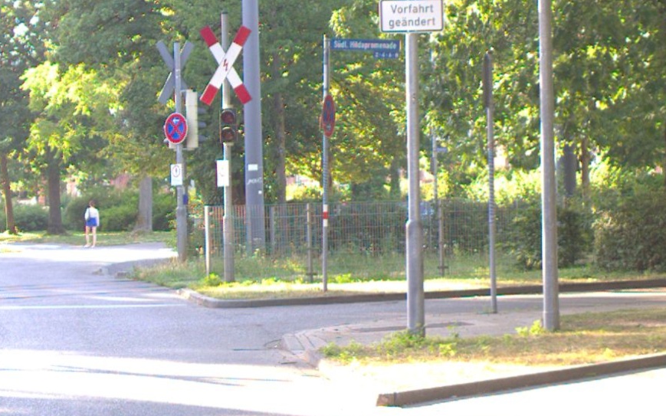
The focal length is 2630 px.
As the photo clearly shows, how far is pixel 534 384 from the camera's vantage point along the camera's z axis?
785 inches

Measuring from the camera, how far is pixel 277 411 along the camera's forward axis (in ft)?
62.1

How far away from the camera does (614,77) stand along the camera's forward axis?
121 ft

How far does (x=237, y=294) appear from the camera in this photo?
37.2 m

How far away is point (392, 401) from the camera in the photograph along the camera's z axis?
19.1 m

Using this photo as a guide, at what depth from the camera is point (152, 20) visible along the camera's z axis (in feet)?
202

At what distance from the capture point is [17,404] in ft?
64.3

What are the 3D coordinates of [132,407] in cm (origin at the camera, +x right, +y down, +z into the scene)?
(-148, 146, 1933)

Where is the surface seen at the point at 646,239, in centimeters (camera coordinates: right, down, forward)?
(451, 46, 3811)

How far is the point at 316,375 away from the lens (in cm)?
2270

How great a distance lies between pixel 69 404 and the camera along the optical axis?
64.1 feet

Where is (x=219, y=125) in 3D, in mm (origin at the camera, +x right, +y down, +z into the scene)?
(-2202, -1593, 50877)

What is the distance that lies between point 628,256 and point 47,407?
67.1 feet
